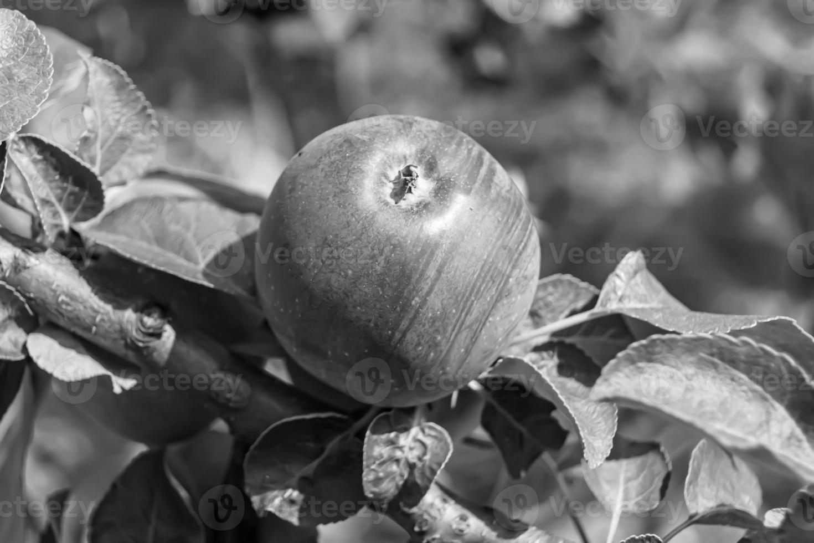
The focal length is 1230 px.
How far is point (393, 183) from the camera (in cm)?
30.7
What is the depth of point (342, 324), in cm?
30.7
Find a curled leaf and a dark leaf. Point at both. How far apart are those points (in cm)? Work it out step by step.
Curled leaf: at (116, 124), depth: about 35.1 cm
Dark leaf: at (183, 239), depth: about 34.4 cm
Difference across the image: about 3.9 cm
Depth difference = 35.1 - 34.4 = 0.7 cm
Straight-line distance = sqrt(difference across the image^2 + depth difference^2) = sqrt(3.9^2 + 0.7^2) = 4.0 cm
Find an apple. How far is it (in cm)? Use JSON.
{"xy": [396, 260], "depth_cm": 30.1}
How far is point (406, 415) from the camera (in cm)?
33.1
